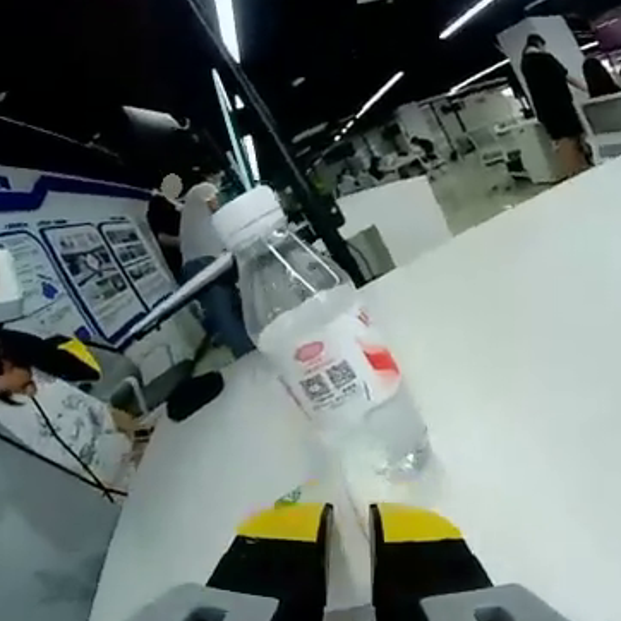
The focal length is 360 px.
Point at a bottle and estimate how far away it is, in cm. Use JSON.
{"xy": [307, 325], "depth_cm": 15.2}
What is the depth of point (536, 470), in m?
0.162
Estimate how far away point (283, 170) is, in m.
0.564
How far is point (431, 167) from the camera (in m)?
4.937
